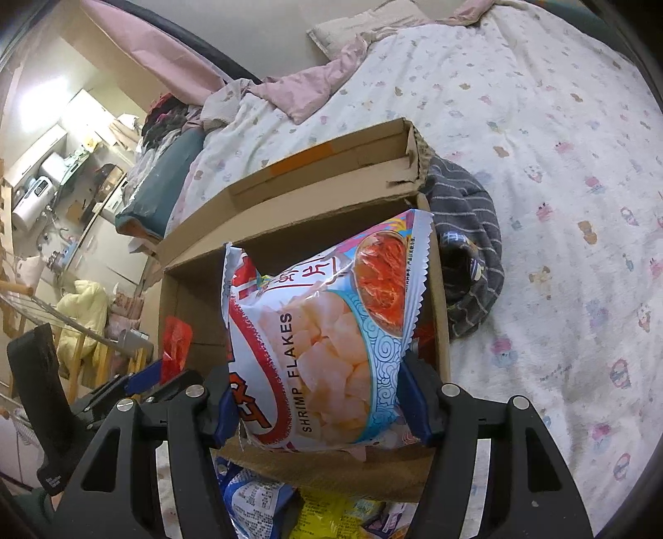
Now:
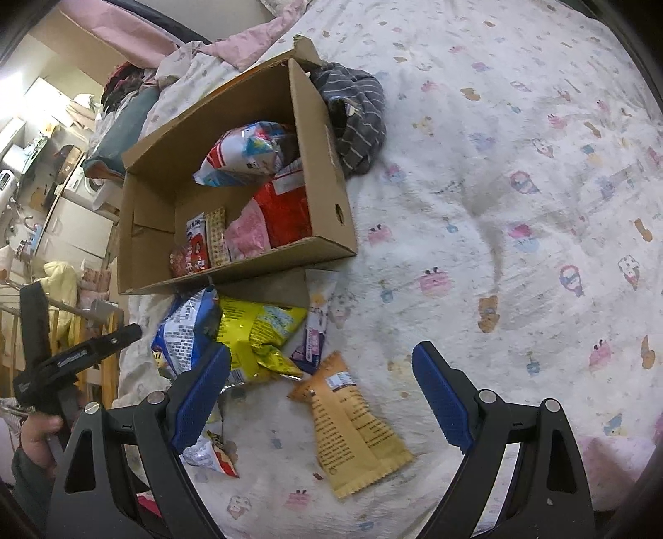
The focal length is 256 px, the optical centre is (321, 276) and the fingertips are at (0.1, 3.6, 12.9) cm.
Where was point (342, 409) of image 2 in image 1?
out of view
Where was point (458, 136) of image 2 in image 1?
[575, 305]
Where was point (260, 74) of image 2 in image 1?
[370, 205]
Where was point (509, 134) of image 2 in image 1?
[621, 307]
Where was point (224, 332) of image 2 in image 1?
[307, 523]
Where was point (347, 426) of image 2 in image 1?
out of view
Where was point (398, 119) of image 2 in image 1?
[512, 261]
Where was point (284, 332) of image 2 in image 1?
[365, 517]
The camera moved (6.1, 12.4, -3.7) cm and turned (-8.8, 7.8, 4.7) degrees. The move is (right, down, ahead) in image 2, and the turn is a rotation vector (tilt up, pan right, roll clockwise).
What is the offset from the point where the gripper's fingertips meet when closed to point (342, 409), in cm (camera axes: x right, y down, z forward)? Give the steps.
Same point in image 1: out of view, so can't triangulate
Depth ≈ 16.1 cm
Right of the camera ≈ 1.5 cm
Down from the camera ≈ 9.3 cm
Offset = (right, down, depth) - fingertips = (1.5, 9.3, 16.1) - (0.1, 3.6, 12.9) = (1.4, 5.7, 3.2) cm
Between the fingers? no
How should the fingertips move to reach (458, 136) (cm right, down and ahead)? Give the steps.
Same point in image 1: (575, 305)
Lens distortion: too large to triangulate
Depth ≈ 20.2 cm
Right of the camera ≈ 13.8 cm
Down from the camera ≈ -14.0 cm
Offset = (right, down, depth) - fingertips = (13.8, -14.0, 20.2) - (0.1, 3.6, 12.9) = (13.7, -17.6, 7.3) cm
Between the fingers? no
